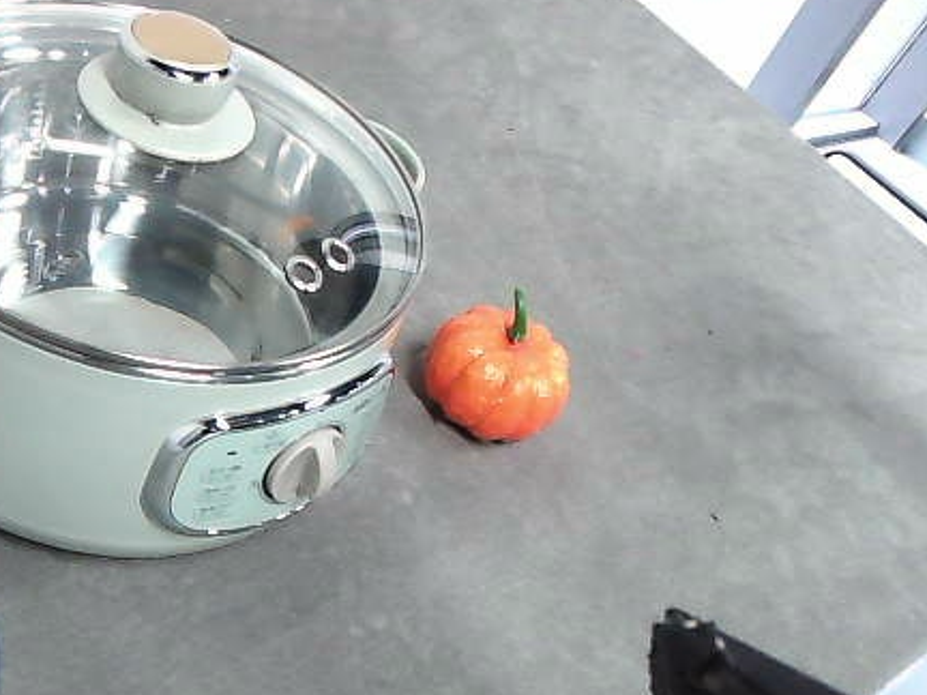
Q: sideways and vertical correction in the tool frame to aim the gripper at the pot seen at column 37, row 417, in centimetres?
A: Left: 10.7 cm; down: 4.3 cm
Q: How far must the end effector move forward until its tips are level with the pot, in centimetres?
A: Around 22.5 cm
